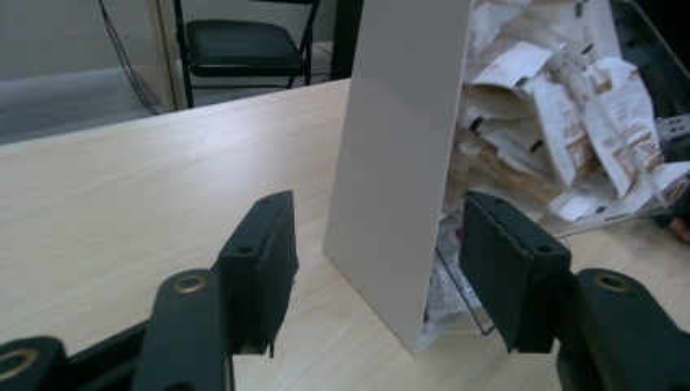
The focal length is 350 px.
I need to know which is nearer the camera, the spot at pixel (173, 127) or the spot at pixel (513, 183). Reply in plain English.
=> the spot at pixel (513, 183)
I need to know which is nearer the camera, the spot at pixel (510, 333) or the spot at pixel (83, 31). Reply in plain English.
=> the spot at pixel (510, 333)
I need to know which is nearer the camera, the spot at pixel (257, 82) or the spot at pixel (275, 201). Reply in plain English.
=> the spot at pixel (275, 201)
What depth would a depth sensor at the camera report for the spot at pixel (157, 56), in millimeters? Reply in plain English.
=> 1476 millimeters, roughly.
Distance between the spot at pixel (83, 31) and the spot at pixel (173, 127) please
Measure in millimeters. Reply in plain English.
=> Around 1383 millimeters, point to point.
